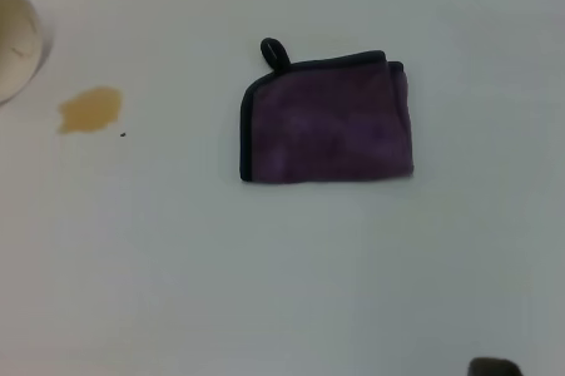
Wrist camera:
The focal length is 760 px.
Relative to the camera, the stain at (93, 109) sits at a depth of 59.7 centimetres.
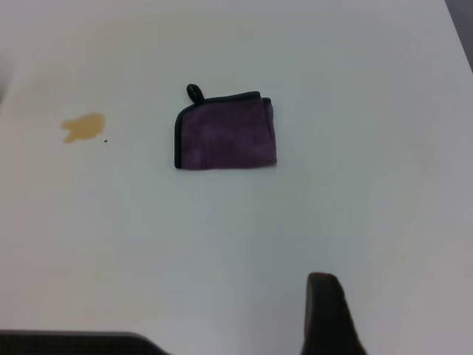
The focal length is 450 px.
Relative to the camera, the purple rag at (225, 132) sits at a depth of 57.6 centimetres.
